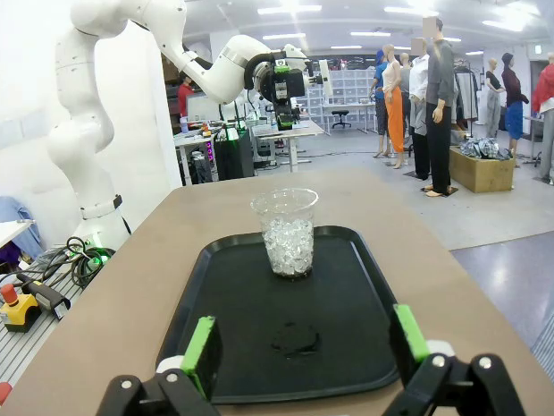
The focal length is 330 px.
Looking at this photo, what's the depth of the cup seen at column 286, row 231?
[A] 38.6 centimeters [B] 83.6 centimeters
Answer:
[A] 38.6 centimeters
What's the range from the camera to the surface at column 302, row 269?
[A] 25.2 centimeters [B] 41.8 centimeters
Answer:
[B] 41.8 centimeters
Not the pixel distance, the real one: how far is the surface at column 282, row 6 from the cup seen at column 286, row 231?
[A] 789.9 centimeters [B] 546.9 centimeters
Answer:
[B] 546.9 centimeters
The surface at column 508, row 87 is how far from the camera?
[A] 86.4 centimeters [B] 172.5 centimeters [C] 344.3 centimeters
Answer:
[C] 344.3 centimeters
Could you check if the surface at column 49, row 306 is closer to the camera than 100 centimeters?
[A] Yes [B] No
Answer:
[A] Yes
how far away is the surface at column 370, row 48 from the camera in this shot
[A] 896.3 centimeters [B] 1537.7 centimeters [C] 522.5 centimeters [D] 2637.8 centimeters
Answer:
[C] 522.5 centimeters
